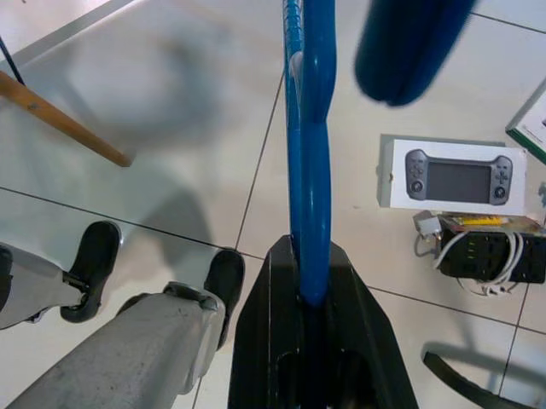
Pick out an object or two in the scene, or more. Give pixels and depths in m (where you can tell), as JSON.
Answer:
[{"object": "boxed handheld game console", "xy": [451, 175], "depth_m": 0.593}, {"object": "black power strip", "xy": [495, 256], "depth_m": 0.595}, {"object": "blue plastic hanger", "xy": [306, 154]}]

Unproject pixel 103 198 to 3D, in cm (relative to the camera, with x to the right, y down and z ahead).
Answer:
(-31.7, -0.2, 63.7)

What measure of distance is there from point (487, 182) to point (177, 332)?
0.558 metres

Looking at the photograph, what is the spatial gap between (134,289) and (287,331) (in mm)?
648

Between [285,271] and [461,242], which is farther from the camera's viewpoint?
[461,242]

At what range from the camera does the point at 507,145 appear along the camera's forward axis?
0.642 m

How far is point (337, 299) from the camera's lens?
0.226ft

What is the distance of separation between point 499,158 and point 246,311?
65.8cm

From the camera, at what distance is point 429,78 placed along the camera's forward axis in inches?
3.17

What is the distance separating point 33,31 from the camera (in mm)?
610

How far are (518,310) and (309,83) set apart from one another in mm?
758

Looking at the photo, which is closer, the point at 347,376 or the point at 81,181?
the point at 347,376

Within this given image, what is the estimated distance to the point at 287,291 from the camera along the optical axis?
0.238 feet

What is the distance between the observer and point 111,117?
0.631 metres

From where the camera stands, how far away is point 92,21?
624mm

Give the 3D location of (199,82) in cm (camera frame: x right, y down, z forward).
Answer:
(-14.0, -21.3, 63.4)

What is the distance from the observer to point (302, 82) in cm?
6.6
